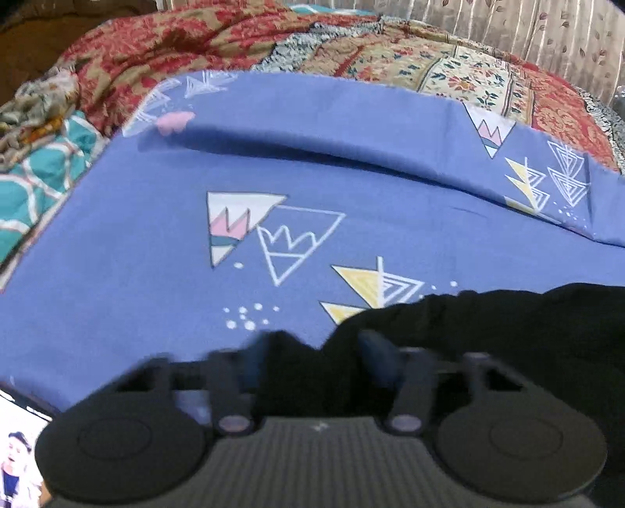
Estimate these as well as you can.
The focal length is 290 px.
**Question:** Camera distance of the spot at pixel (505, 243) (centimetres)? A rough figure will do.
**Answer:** 25 centimetres.

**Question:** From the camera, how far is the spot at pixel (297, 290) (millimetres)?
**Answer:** 202 millimetres.

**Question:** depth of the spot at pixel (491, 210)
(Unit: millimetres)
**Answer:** 279 millimetres.

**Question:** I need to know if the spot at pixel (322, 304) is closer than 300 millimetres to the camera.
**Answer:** Yes.

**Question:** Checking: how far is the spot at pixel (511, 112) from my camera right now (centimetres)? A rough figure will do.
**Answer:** 31 centimetres.

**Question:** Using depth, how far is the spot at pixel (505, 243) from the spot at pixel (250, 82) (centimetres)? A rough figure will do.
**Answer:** 41 centimetres.

